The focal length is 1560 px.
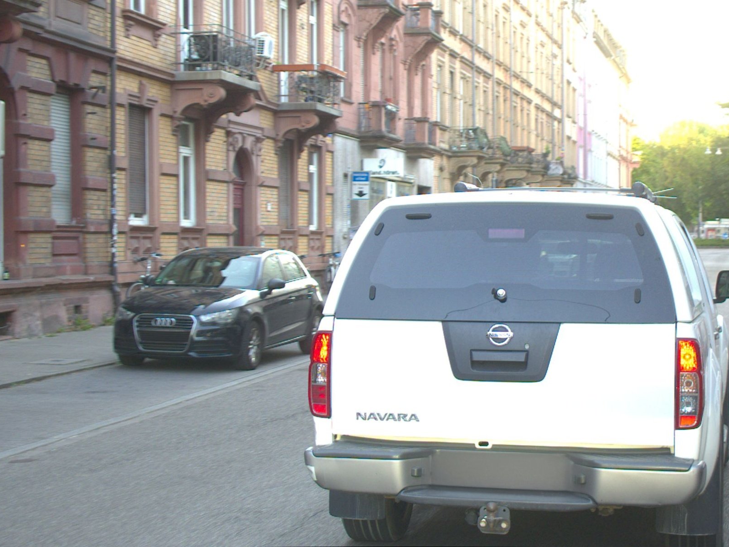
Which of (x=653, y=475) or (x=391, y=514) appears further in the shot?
(x=391, y=514)

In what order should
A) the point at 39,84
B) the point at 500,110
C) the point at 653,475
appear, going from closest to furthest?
the point at 653,475 → the point at 39,84 → the point at 500,110

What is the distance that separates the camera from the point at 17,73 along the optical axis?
22221 millimetres

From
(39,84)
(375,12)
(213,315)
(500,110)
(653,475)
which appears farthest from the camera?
(500,110)

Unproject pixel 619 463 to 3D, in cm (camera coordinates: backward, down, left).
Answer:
(-640, 77, -105)

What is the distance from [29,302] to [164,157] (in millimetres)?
6502

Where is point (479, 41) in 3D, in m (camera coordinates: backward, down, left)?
(-59.73, -8.84, -4.41)

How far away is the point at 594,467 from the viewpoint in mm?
6477

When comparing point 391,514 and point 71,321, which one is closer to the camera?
point 391,514

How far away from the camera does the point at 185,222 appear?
2877 cm

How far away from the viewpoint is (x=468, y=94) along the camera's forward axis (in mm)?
57626

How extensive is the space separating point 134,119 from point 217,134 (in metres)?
4.28

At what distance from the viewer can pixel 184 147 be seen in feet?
94.9

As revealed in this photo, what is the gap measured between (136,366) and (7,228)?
5.28 m

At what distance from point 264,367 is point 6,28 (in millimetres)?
5935

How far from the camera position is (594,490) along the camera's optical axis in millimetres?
6433

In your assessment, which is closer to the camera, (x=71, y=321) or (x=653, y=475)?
(x=653, y=475)

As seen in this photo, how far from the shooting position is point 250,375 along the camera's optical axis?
17.5m

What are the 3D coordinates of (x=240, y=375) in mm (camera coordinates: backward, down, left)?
(-17467, 1131, 1388)

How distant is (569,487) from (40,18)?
17.6m

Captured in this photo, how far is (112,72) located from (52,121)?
2.50 metres

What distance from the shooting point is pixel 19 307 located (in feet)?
72.1

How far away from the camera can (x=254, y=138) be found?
32.9 metres
